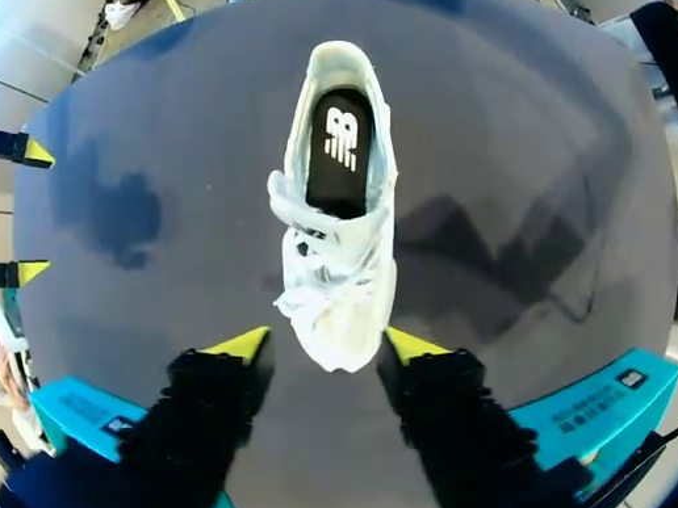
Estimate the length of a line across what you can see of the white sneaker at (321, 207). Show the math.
True size ≈ 8.8 cm
Opposite edges: (271, 207), (393, 207)
Apparent size = 393 - 271 = 122 px
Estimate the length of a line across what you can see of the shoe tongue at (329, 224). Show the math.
True size ≈ 7.7 cm
Opposite edges: (271, 202), (370, 240)
Apparent size = sqrt((370 - 271)^2 + (240 - 202)^2) = 106 px
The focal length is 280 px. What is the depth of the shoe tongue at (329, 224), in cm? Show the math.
Depth = focal length * true size / apparent size = 280 * 7.7 / 106 = 20.3 cm
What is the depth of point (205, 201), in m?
0.306
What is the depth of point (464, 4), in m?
0.283
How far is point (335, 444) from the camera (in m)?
0.275
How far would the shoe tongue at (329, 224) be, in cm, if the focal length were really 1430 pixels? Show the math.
Depth = focal length * true size / apparent size = 1430 * 7.7 / 106 = 103.9 cm
